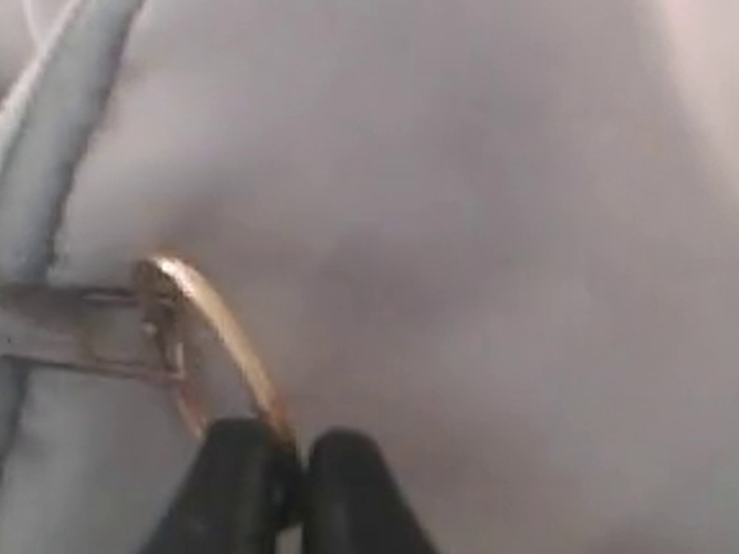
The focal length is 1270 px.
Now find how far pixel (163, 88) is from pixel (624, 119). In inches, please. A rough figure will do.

2 in

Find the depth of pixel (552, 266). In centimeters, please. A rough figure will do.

12 cm

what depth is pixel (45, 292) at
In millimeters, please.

130 mm

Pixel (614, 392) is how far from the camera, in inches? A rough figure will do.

5 in

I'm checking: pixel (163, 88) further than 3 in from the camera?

Yes

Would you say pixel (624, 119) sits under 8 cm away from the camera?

No

